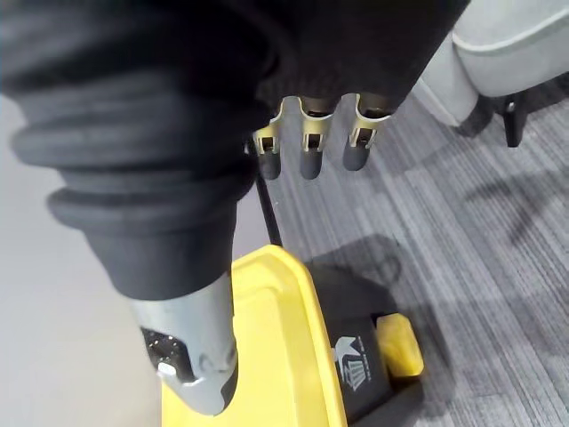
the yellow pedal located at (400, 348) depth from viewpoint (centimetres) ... 55
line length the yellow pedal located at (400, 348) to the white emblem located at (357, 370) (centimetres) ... 22
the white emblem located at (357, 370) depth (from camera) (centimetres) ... 38
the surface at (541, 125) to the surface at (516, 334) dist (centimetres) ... 39
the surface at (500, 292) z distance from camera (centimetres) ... 50
